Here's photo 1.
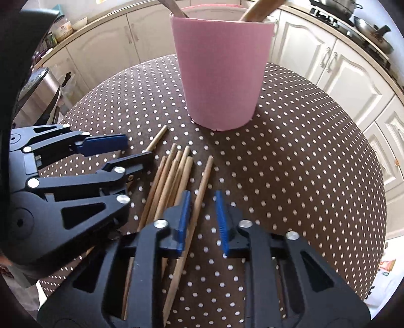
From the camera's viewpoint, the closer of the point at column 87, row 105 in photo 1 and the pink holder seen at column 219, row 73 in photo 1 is the pink holder seen at column 219, row 73 in photo 1.
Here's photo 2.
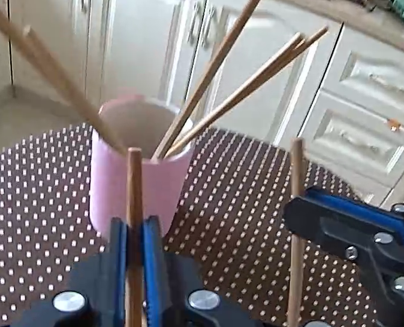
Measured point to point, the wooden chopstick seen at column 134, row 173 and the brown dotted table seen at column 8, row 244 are 23.4 centimeters apart.
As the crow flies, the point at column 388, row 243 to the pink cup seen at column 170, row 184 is 20.0 centimeters.
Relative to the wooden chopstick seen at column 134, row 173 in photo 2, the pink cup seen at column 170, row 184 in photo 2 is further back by 16.8 centimeters.
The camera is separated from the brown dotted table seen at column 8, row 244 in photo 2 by 29.3 centimeters.
